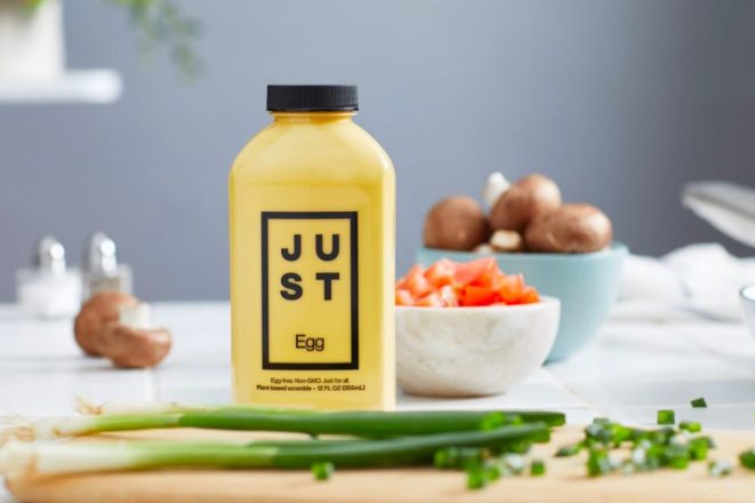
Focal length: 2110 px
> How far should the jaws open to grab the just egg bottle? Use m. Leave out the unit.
0.09
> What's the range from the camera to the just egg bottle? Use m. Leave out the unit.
1.13
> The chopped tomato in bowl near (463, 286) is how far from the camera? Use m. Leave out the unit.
1.29
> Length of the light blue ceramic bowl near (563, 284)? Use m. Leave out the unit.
0.13
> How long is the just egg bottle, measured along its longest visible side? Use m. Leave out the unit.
0.17
